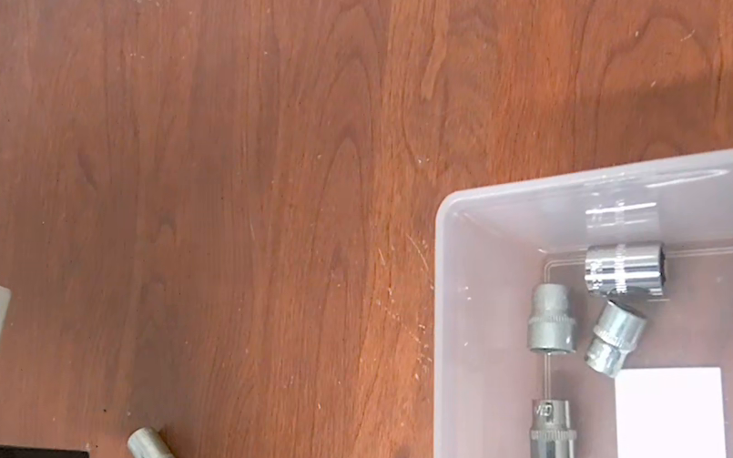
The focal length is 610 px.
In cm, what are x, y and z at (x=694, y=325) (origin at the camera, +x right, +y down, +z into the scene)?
(11.4, 3.1, 20.2)

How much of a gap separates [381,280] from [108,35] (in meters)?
0.290

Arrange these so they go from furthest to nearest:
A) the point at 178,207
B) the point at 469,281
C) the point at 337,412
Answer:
the point at 178,207, the point at 337,412, the point at 469,281

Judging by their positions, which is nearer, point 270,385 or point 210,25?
point 270,385

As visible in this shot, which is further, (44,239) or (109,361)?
(44,239)

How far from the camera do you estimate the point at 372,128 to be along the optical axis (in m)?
0.301

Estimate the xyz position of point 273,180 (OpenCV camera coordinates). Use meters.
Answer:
(-0.047, -0.022, 0.334)

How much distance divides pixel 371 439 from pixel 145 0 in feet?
1.030

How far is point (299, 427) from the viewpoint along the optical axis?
0.298 m

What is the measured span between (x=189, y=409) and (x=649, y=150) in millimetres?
267

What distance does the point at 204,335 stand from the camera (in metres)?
0.347

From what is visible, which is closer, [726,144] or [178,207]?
[726,144]

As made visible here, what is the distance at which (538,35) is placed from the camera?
260 mm

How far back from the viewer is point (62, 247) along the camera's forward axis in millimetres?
457

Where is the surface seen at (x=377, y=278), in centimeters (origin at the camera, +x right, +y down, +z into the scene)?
(0.6, 2.2, 28.5)

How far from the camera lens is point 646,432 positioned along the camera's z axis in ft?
0.669

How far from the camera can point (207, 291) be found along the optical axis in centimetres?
35.1

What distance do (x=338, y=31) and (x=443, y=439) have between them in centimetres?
21.3

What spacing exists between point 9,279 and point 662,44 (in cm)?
47.6

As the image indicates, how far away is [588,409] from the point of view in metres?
0.218

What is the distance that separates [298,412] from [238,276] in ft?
0.262

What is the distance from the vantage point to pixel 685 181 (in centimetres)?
15.9

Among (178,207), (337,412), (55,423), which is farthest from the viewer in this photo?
(55,423)
